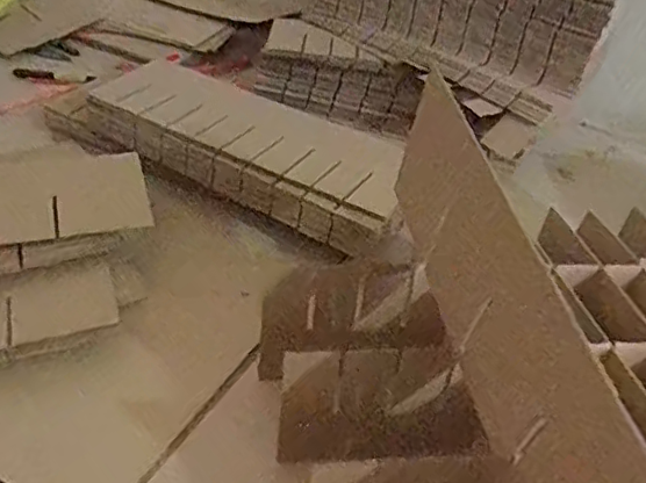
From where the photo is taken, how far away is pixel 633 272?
493mm

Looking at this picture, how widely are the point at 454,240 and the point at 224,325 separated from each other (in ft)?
0.846

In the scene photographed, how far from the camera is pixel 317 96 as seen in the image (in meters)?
0.839

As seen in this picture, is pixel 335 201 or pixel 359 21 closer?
pixel 335 201

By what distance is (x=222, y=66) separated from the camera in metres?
0.891

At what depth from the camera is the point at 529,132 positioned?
719 mm

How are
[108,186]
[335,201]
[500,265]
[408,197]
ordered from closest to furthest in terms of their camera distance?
[500,265]
[408,197]
[335,201]
[108,186]

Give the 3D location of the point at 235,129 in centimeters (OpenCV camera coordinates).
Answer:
(-9.1, -11.6, 67.6)

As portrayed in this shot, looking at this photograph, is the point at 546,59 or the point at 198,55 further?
the point at 198,55

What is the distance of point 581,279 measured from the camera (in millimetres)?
485

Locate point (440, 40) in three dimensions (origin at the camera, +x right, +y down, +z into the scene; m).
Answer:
(0.143, -0.245, 0.792)

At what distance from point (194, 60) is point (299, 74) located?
5.99 inches

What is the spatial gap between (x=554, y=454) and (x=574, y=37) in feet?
1.626

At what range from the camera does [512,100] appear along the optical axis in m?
0.734

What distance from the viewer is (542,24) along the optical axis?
2.421 feet

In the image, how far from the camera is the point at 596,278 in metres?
0.483

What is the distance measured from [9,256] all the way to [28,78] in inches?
15.30

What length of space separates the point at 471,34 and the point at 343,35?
16.0 cm

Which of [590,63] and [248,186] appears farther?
[590,63]

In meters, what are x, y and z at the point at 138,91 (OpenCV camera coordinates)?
(-0.201, -0.164, 0.710)

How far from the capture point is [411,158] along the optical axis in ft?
1.560

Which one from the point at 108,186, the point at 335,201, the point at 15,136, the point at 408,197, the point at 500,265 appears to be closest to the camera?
the point at 500,265

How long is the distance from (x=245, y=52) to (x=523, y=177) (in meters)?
0.410
